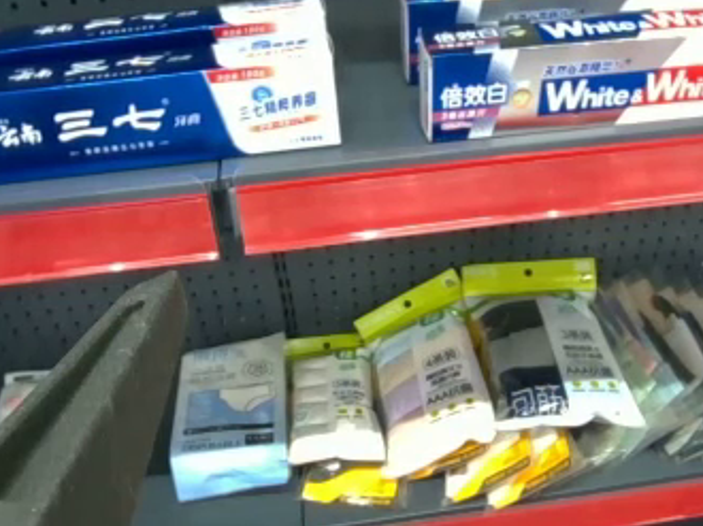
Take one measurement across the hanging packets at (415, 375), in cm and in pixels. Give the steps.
Real span ≈ 12.1 cm
Edge pixels: (375, 384), (475, 364)
Apparent span = sqrt((475 - 375)^2 + (384 - 364)^2) = 102 px
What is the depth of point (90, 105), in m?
0.384
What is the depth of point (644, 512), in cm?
77.5
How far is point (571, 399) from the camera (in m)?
0.710
